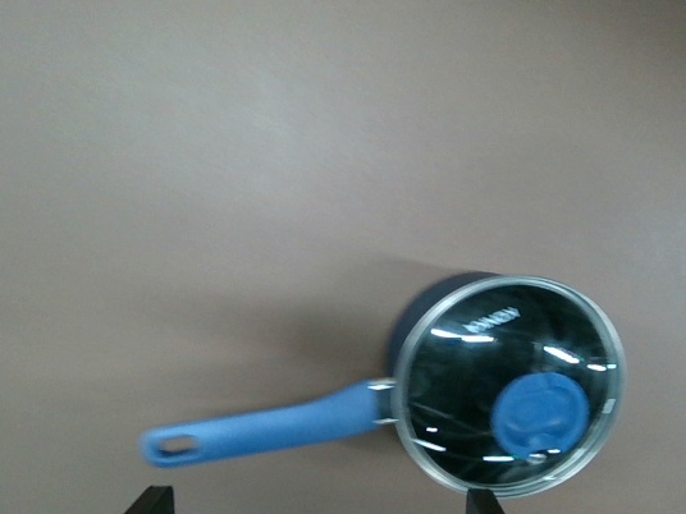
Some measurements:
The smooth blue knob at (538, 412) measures 6.8 centimetres across.
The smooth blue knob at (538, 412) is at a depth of 32.4 centimetres.
